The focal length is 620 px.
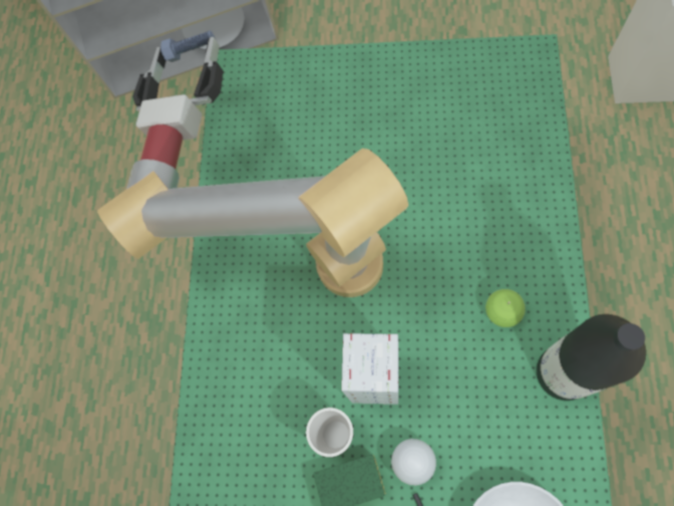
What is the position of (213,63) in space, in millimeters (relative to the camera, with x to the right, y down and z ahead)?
(-188, -287, 946)

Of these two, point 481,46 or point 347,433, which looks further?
point 481,46

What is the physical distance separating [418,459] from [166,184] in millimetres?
539

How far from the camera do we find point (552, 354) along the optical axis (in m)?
0.897

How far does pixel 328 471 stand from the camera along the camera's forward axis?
0.950 meters

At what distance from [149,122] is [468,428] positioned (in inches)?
26.68

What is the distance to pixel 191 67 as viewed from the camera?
2037 millimetres

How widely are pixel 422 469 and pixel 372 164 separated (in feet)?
1.575

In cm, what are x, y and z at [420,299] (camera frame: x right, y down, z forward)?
(14.3, 7.9, 105.6)

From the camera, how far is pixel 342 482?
943mm

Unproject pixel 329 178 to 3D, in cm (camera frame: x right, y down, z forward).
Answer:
(-0.8, -8.4, 69.8)

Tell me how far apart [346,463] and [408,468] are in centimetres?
9.9

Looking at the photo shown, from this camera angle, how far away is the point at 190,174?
1923 millimetres

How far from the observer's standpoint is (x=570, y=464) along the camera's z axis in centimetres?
95.1

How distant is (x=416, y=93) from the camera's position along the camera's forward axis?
3.882 ft

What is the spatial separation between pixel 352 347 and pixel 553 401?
1.193 ft

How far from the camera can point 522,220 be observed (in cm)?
108.3

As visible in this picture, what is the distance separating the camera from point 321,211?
675 millimetres

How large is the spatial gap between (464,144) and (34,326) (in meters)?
1.364
